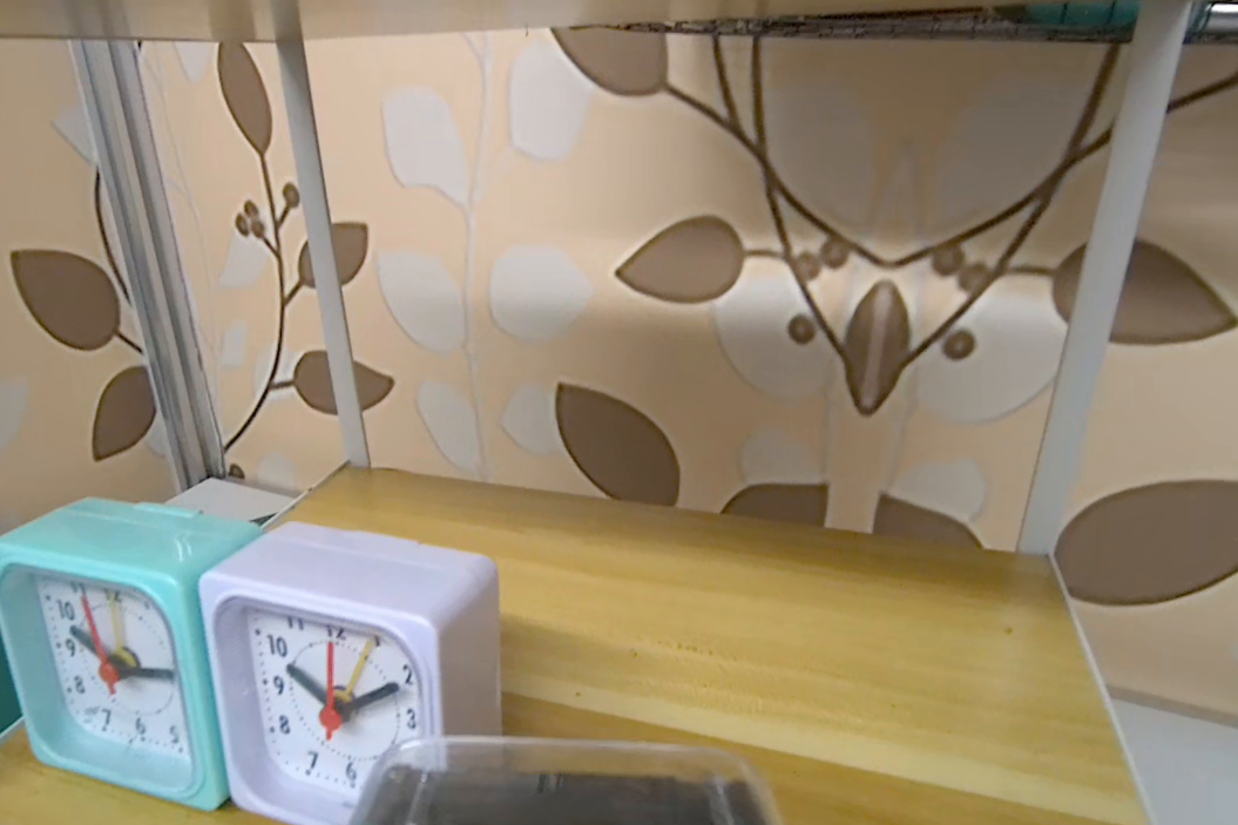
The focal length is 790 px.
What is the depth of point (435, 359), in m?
0.618
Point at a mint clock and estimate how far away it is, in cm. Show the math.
Pixel: (90, 573)
Endpoints: (93, 776), (126, 502)
Apparent size = √((126 - 93)² + (776 - 502)²) = 276 px
True size ≈ 6.7 cm
Distance from the camera = focal length · true size / apparent size = 790 · 6.7 / 276 = 19.2 cm
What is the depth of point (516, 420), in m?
0.605
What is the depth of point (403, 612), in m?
0.160
